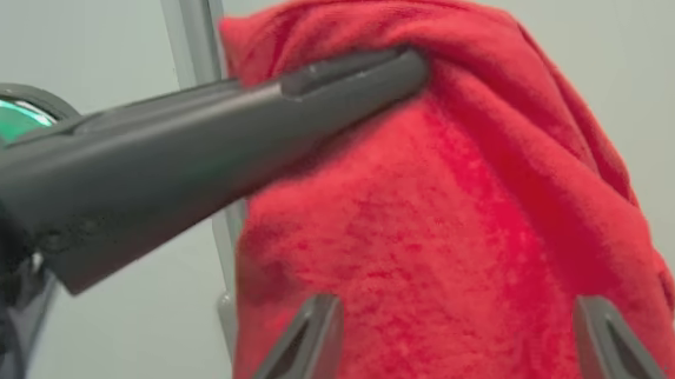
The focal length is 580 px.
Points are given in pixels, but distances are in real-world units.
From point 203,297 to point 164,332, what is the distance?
2.81 inches

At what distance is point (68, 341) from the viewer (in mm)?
669

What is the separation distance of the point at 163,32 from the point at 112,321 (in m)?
0.346

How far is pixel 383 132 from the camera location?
159mm

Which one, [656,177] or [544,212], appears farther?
[656,177]

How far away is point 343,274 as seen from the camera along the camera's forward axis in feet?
0.476

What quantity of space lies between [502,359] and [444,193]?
45 millimetres

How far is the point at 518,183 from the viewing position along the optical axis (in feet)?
0.484

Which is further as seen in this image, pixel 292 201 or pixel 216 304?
pixel 216 304

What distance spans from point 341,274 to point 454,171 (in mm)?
41

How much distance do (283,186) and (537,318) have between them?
0.075m

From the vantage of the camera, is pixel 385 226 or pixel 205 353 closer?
pixel 385 226

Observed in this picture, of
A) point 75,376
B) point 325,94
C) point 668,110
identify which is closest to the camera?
point 325,94

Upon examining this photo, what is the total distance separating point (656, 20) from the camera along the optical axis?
0.521 m

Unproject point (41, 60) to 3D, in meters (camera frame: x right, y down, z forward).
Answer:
(-0.289, -0.125, 0.644)

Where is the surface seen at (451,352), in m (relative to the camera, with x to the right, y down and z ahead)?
(0.027, 0.039, 0.134)

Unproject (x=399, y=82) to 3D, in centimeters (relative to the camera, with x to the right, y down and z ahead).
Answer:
(1.7, -2.9, 16.1)

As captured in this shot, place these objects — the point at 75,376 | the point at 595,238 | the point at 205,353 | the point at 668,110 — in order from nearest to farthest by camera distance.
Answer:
the point at 595,238 < the point at 668,110 < the point at 75,376 < the point at 205,353

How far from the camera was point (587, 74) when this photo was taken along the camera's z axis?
1.868 ft

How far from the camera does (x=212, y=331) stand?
0.821 meters

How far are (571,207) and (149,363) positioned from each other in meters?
0.709

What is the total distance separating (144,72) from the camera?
28.69 inches

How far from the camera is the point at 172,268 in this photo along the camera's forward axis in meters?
0.771
